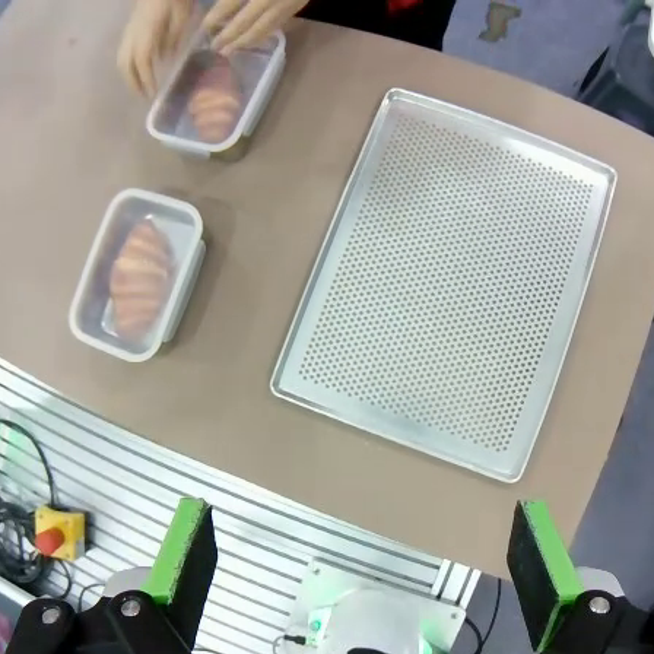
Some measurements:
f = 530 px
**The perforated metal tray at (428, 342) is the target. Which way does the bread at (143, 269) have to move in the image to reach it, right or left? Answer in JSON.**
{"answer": "right"}

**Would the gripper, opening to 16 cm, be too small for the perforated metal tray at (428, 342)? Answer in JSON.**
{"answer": true}

